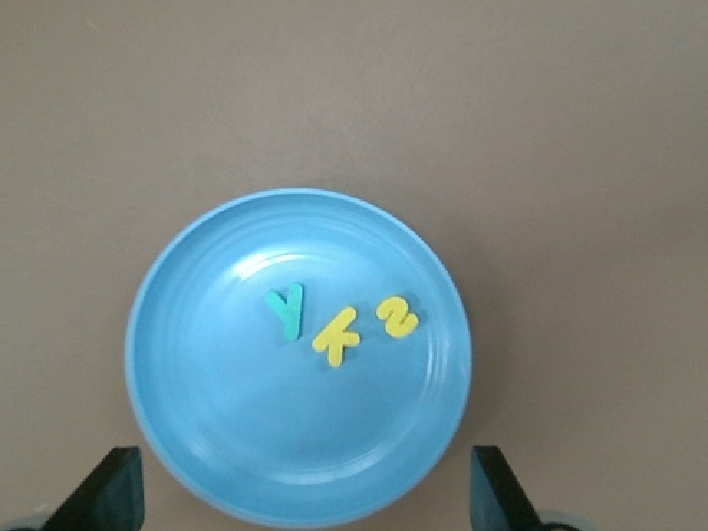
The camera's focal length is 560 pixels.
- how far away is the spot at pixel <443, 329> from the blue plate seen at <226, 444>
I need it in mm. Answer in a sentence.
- The real-world distance between the blue plate seen at <226, 444> and the spot at pixel <443, 329> is approximately 148 mm.
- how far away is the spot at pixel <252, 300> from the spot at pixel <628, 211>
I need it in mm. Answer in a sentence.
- The real-world distance between the spot at pixel <628, 211> and the spot at pixel <252, 300> is approximately 234 mm.
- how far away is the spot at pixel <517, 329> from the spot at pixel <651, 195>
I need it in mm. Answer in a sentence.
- The real-world distance between the spot at pixel <651, 195> and the spot at pixel <517, 329> is approximately 115 mm.
